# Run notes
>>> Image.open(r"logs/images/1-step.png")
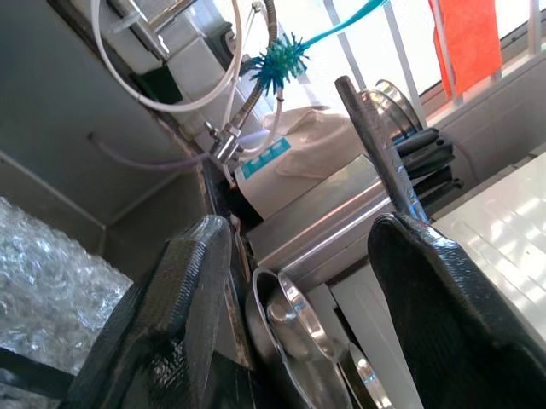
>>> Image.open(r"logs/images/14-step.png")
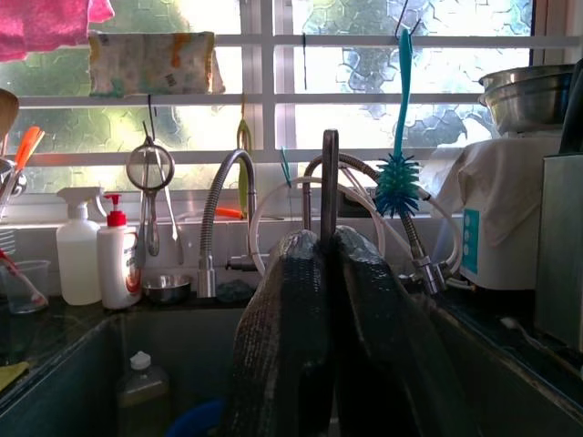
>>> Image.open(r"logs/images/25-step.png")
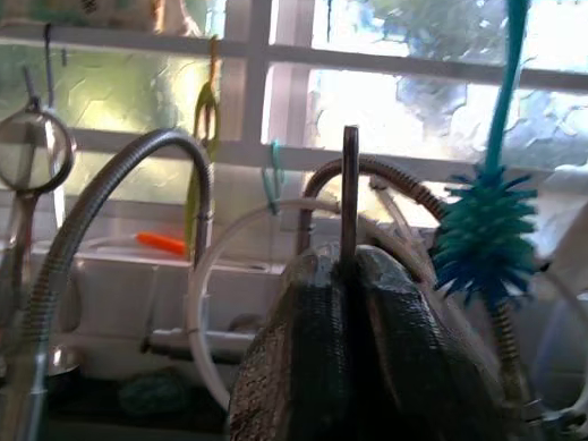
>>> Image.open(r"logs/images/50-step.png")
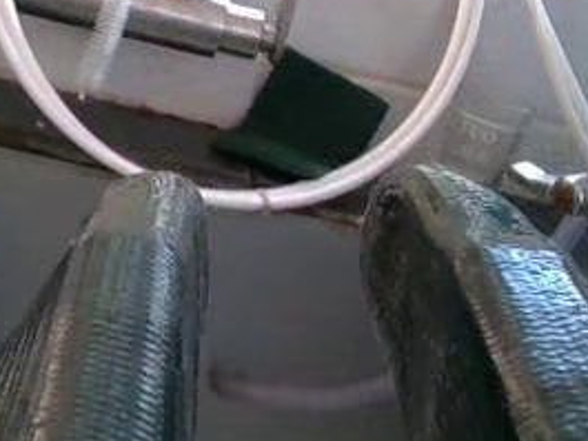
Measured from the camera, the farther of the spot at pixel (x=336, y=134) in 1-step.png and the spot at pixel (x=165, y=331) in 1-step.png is the spot at pixel (x=336, y=134) in 1-step.png.
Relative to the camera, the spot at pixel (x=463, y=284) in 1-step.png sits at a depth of 6.4cm.
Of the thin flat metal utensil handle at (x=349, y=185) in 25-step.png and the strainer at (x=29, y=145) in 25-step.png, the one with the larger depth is the strainer.
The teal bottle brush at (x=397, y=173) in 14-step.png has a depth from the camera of 48.3cm.
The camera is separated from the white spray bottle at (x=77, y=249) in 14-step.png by 58.5cm.
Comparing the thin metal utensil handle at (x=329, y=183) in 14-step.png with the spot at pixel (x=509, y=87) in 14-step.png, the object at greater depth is the spot at pixel (x=509, y=87) in 14-step.png.
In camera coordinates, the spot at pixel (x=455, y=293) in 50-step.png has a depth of 7.5cm.
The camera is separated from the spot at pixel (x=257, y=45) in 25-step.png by 46.2cm.
